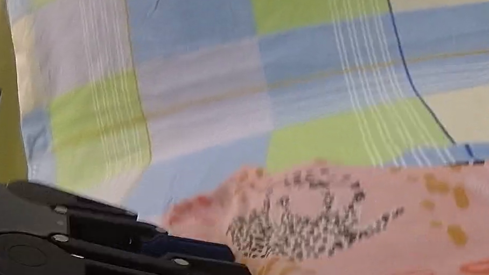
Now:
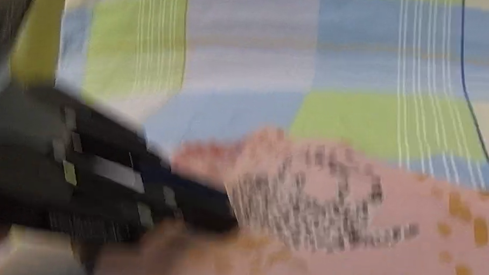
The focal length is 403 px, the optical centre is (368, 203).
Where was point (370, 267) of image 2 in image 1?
[371, 255]
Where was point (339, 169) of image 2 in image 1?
[319, 185]
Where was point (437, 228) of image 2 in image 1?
[420, 206]
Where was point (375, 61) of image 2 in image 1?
[325, 86]
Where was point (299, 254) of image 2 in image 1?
[304, 264]
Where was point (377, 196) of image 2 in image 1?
[360, 196]
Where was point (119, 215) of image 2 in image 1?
moved
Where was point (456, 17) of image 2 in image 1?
[388, 24]
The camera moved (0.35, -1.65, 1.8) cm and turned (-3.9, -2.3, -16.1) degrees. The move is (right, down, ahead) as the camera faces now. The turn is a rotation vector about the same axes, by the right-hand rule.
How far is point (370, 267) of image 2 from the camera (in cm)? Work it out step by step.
Match in image 1: (371, 255)
Lens distortion: small
With the camera's turn undone = (371, 255) rotated by (3.9, 2.3, 16.1) degrees = (376, 229)
Parallax in y = 229 - 267 = -38 px
Pixels from centre = 229 - 203 = 26 px
Depth = (focal length * move down - pixels from centre * move ahead) / parallax = (403 * (-1.65) - 26 * 1.8) / (-38) = (-664.95 - 46.8) / (-38) = -711.75 / (-38) = 18.7 cm
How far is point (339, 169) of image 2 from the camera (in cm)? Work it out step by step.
Match in image 1: (319, 185)
Lens distortion: small
With the camera's turn undone = (319, 185) rotated by (3.9, 2.3, 16.1) degrees = (346, 147)
Parallax in y = 147 - 169 = -22 px
Pixels from centre = 147 - 203 = -56 px
Depth = (focal length * move down - pixels from centre * move ahead) / parallax = (403 * (-1.65) - (-56) * 1.8) / (-22) = (-664.95 - (-100.8)) / (-22) = -564.15 / (-22) = 25.6 cm
